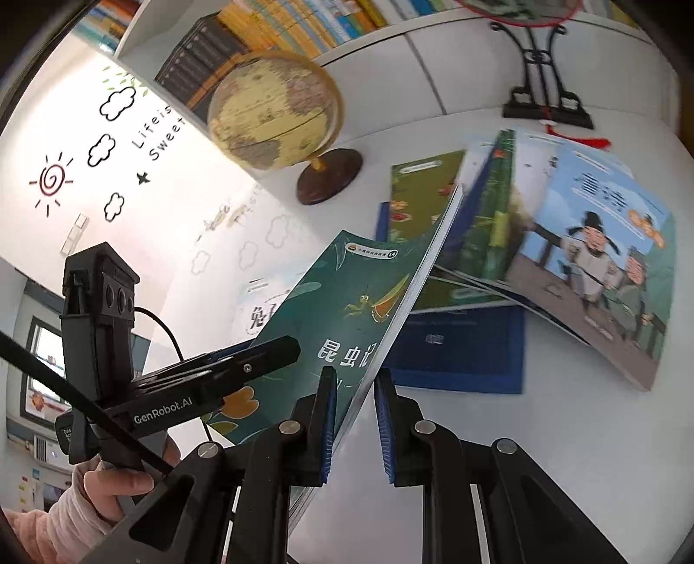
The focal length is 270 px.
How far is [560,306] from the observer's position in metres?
0.151

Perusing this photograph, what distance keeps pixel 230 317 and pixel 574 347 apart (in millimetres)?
463

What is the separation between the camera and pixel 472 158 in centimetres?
26.4

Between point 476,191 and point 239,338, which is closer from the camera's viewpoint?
point 476,191

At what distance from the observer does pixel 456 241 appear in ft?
0.748

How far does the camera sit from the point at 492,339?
201 mm

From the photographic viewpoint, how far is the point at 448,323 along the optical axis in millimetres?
228

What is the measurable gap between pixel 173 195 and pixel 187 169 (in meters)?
0.212

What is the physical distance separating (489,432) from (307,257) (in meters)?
0.311

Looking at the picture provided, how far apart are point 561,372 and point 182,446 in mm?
551

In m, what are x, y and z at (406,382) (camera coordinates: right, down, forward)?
(0.050, 0.066, 0.228)

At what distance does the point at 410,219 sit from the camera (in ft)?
0.930

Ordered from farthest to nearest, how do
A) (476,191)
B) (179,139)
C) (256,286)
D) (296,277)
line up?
(179,139)
(256,286)
(296,277)
(476,191)

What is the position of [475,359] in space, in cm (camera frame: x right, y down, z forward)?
(10.4, 4.3, 20.3)

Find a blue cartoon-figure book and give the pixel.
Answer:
(602, 269)

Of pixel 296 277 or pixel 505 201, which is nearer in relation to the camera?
pixel 505 201

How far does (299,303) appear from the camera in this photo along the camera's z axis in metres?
0.214

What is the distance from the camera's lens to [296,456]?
0.072 meters
